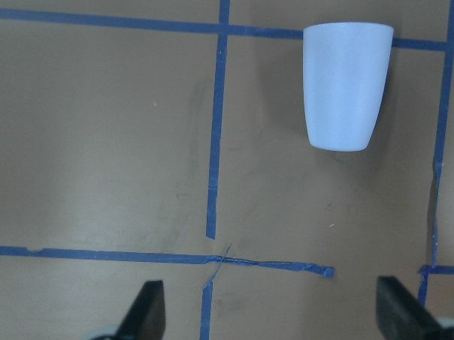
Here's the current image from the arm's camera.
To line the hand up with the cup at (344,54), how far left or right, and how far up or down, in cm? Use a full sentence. Aiming the tool tip at the cup without moving forward requires 7.3 cm to the right and 13.3 cm up.
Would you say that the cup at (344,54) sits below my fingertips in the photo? No.
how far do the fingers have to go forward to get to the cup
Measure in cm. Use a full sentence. The along-axis distance from the fingertips to the cup works out to 15.1 cm.
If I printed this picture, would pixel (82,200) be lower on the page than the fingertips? No.
